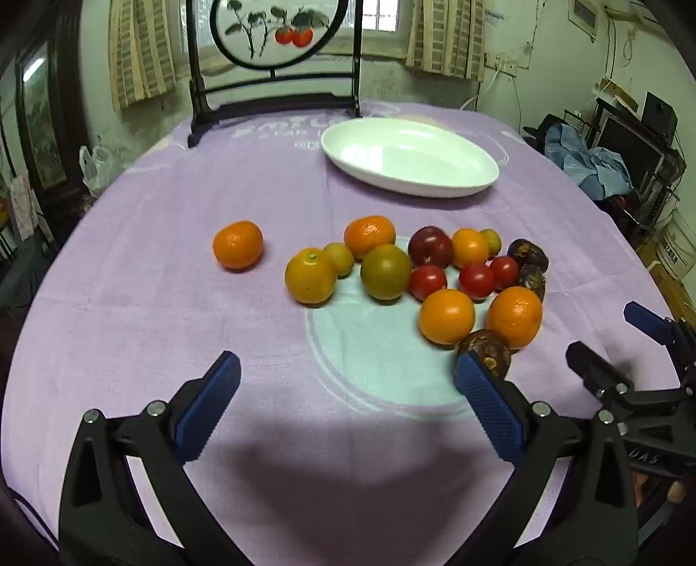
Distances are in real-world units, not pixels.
The spot at column 537, row 366 and the spot at column 197, row 119 are 664 mm apart.
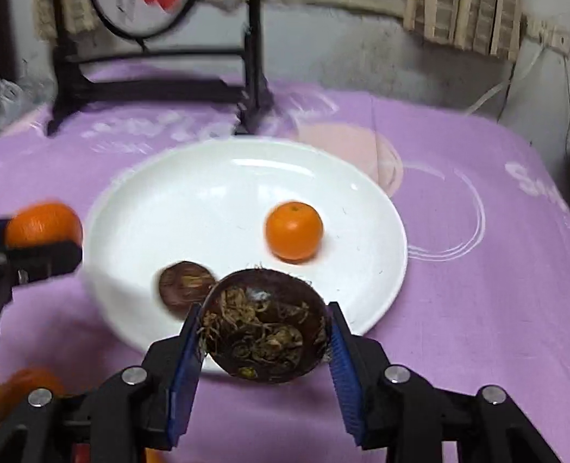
The spot at column 22, row 296 and the spot at column 539, row 262 are 474 mm apart.
